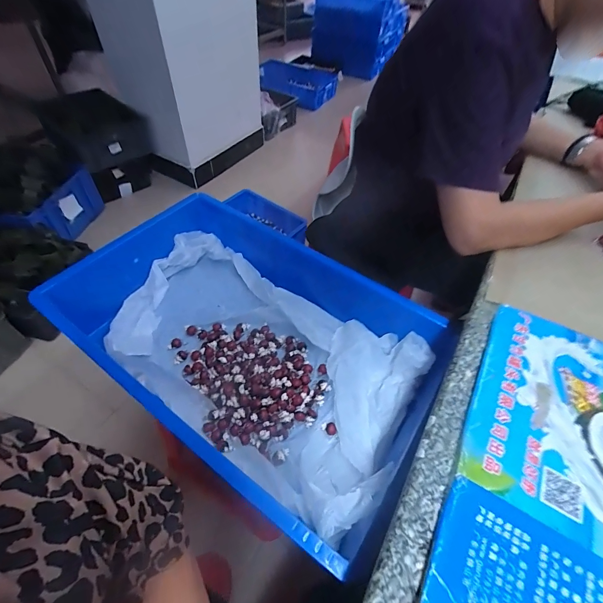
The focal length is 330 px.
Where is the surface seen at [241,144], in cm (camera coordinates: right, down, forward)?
(-37.9, -99.0, 206.1)

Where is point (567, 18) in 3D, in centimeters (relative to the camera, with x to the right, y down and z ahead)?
(40.6, -43.2, 50.1)

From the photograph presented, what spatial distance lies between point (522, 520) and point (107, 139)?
2.33 m

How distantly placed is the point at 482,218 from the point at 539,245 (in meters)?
0.12

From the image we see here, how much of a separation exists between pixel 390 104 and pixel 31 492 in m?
0.75

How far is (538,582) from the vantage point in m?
0.27

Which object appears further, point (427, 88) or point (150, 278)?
point (150, 278)

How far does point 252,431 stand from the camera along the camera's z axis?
56.1 centimetres

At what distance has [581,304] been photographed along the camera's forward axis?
0.49 meters

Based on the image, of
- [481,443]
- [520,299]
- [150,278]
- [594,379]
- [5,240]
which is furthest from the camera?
[5,240]

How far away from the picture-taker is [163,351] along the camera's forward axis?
2.197 ft

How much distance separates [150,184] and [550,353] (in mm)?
2191

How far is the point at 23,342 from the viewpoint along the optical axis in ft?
4.12

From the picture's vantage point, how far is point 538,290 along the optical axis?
497mm

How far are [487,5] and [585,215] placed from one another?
325 millimetres

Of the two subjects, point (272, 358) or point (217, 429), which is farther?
point (272, 358)

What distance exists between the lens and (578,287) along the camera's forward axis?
1.641 ft

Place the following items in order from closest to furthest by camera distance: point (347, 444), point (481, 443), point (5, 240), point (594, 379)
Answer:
1. point (481, 443)
2. point (594, 379)
3. point (347, 444)
4. point (5, 240)

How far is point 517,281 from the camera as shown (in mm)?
503

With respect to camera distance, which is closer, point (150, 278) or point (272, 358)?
point (272, 358)

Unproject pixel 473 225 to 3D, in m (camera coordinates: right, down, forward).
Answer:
(0.266, -0.117, 0.507)

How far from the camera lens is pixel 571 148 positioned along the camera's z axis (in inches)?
26.42

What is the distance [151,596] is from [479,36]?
741 millimetres
